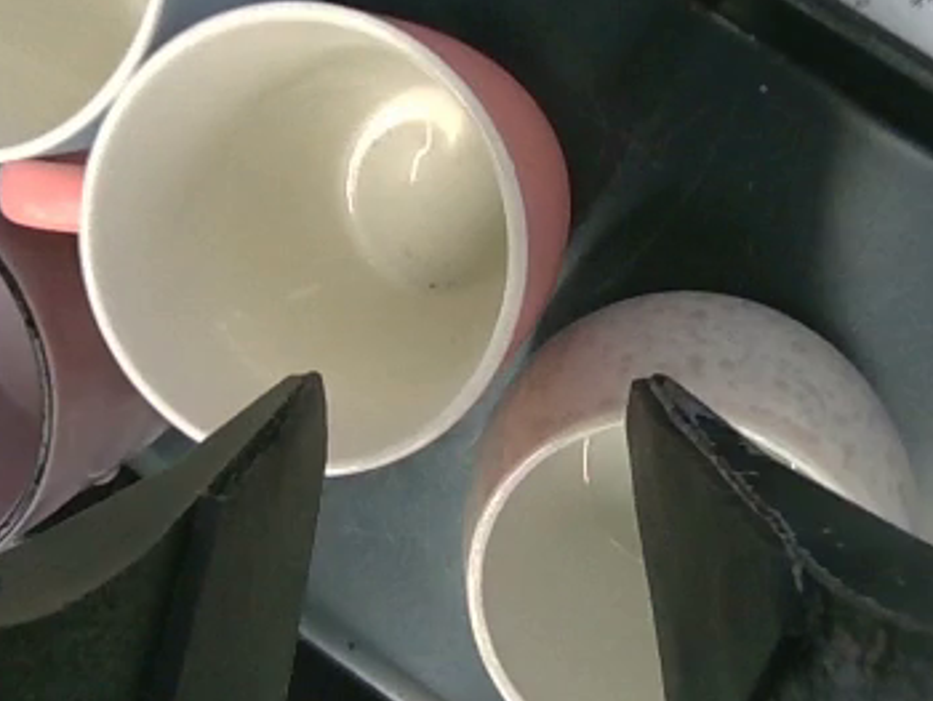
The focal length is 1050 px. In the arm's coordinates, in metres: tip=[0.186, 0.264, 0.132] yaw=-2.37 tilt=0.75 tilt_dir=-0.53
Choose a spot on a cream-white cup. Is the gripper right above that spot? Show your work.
Cream-white cup: pixel (579, 590)
Spot straight below the gripper: (511, 360)
Error right in the picture ≈ 0.001 m
Error up in the picture ≈ -0.071 m
Picture right, in the arm's axes = (cos(yaw), sin(yaw)) = (cos(-2.37), sin(-2.37)) = (-0.717, -0.697)
Picture up, in the arm's axes = (-sin(yaw), cos(yaw)) = (0.697, -0.717)
Move = error right × picture right + error up × picture up = 0.001 × (-0.717, -0.697) + (-0.071) × (0.697, -0.717) = (-0.050, 0.050) m
Goal = tip + move = (0.186, 0.264) + (-0.050, 0.050) = (0.136, 0.314) m
Length of the move = √((-0.050)² + 0.050²) = 0.071 m
Lined up (within 0.02 m)? 0.071 ≥ 0.02, so no
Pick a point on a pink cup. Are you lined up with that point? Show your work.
Pink cup: pixel (313, 217)
Spot straight below the gripper: (511, 360)
Error right in the picture ≈ -0.067 m
Error up in the picture ≈ 0.015 m
Picture right, in the arm's axes = (cos(yaw), sin(yaw)) = (cos(-2.37), sin(-2.37)) = (-0.717, -0.697)
Picture up, in the arm's axes = (-sin(yaw), cos(yaw)) = (0.697, -0.717)
Move = error right × picture right + error up × picture up = -0.067 × (-0.717, -0.697) + 0.015 × (0.697, -0.717) = (0.058, 0.036) m
Goal = tip + move = (0.186, 0.264) + (0.058, 0.036) = (0.244, 0.300) m
Length of the move = √(0.058² + 0.036²) = 0.068 m
Lined up (within 0.02 m)? 0.068 ≥ 0.02, so no
